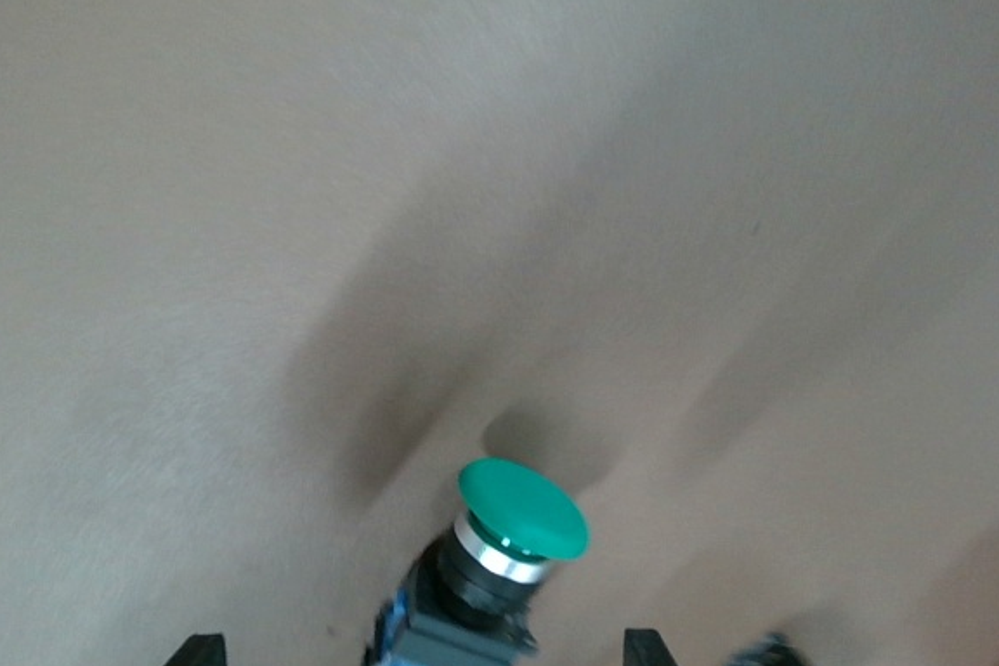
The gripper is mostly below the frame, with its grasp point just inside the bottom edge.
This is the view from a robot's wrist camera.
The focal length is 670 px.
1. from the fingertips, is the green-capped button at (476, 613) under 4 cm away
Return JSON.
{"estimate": true}
